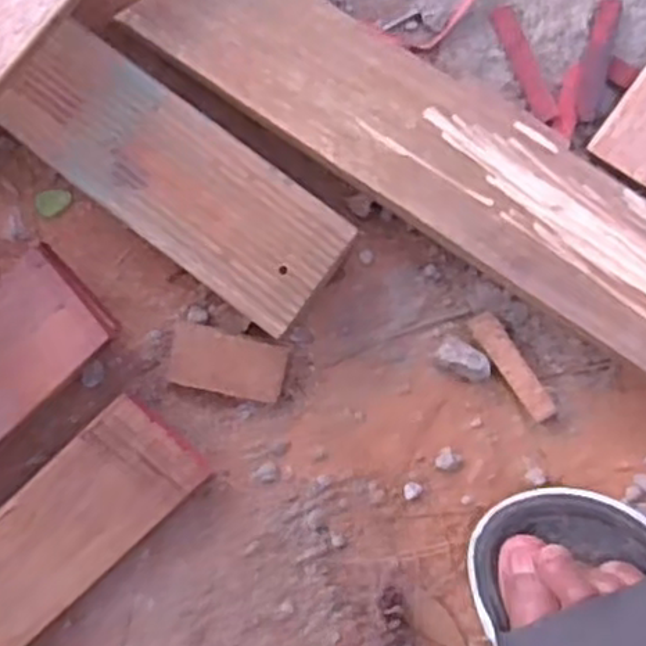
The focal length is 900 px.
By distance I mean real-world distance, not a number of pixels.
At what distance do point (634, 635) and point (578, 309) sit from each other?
0.519ft

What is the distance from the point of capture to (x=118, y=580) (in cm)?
49.8

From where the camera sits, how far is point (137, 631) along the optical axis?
1.654ft

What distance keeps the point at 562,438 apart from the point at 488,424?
0.129 feet

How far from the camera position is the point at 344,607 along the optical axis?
504 millimetres

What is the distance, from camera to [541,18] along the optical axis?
0.48 meters

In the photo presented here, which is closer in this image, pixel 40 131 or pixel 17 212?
pixel 40 131

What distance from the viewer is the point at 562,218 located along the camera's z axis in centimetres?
44.4

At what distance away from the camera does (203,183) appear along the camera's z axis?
0.45 meters

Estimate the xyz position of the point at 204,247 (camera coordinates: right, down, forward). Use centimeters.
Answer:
(-6.0, -3.8, 45.3)

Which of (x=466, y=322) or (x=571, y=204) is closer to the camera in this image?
(x=571, y=204)

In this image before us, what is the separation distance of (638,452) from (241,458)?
21.2 cm

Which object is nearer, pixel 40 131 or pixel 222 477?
pixel 40 131

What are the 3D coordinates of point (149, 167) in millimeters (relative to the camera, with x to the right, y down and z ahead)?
(-89, -80, 454)

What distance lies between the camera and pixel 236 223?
452 mm

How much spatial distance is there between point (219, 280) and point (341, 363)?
0.09 m

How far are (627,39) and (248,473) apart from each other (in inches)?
12.12

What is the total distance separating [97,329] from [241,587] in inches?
6.76

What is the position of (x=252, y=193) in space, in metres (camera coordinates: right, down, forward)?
(-0.035, -0.065, 0.451)

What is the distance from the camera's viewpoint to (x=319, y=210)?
0.45m

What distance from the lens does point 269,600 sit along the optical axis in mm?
505
